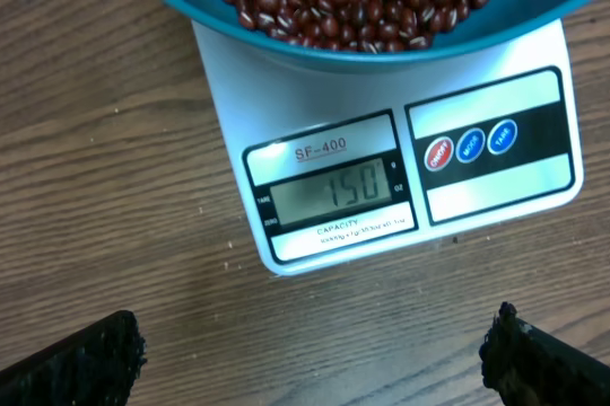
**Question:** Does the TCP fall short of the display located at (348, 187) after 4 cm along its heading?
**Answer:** yes

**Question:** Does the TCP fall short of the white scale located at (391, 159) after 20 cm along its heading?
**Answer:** no

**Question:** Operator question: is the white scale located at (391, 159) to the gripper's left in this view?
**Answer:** no

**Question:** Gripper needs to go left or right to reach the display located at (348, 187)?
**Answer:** From what I can see, right.

